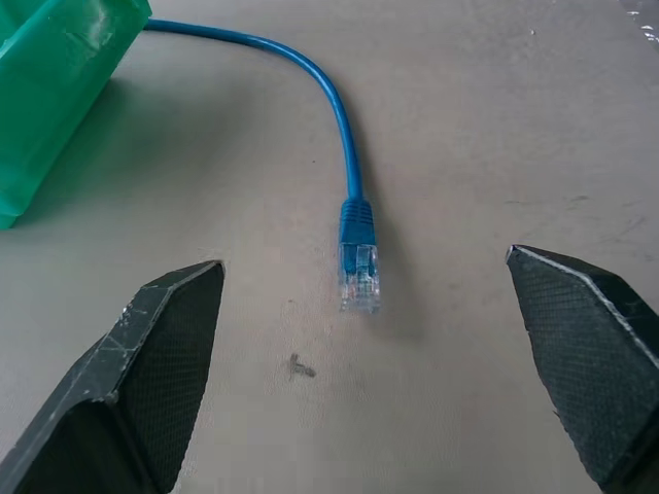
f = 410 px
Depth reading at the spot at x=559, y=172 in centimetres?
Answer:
15.2
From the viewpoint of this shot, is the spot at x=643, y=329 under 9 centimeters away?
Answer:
yes
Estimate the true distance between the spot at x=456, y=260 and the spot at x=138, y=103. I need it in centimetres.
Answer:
15.6
